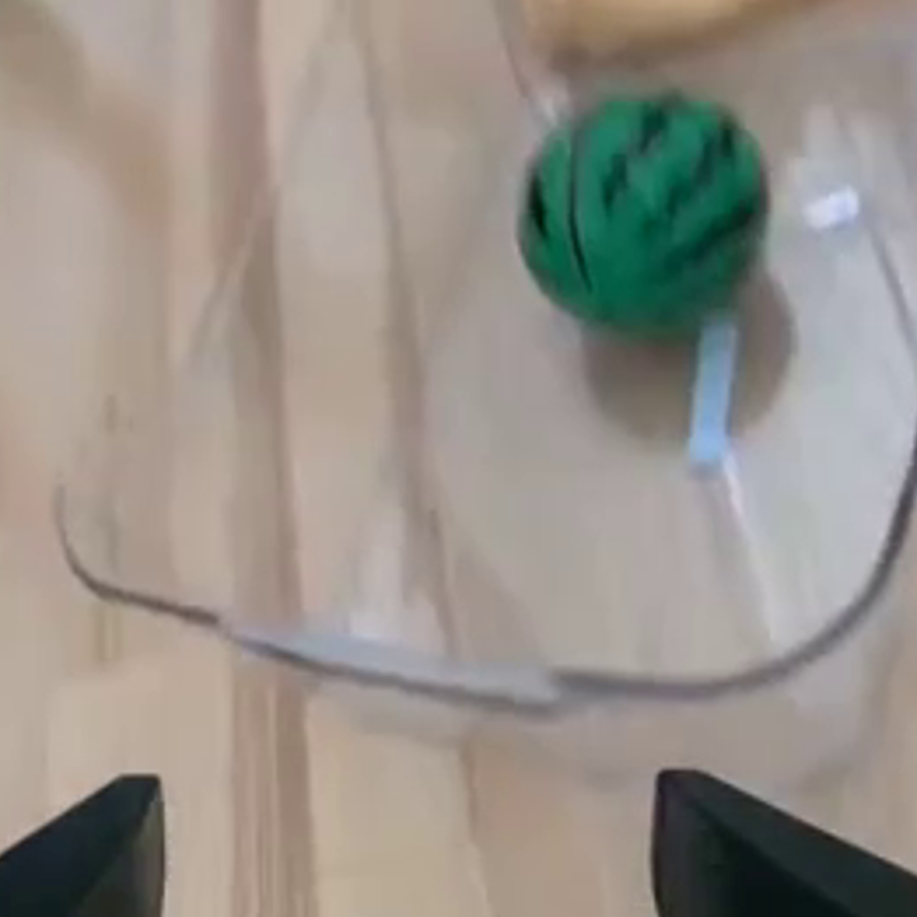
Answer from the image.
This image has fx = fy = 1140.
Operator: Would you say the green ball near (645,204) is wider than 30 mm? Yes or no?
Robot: yes
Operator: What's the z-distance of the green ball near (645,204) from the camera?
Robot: Depth: 275 mm.
